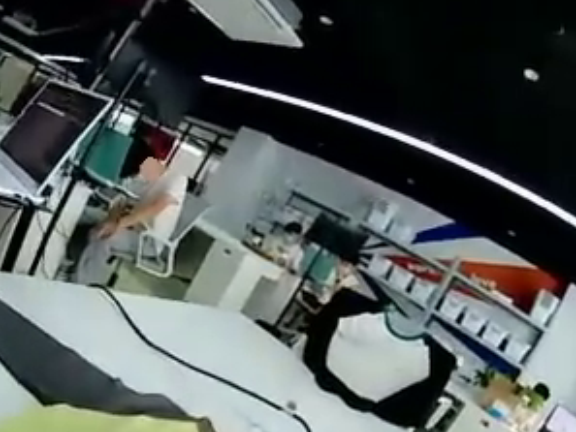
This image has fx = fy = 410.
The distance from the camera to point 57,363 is 44 centimetres.
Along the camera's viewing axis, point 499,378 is 266 centimetres out.
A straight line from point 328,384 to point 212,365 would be 40 centimetres long.
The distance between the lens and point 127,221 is 227 centimetres.
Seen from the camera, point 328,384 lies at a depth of 100 centimetres.
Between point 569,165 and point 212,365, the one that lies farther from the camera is point 569,165.
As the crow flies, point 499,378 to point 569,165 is 200 centimetres.
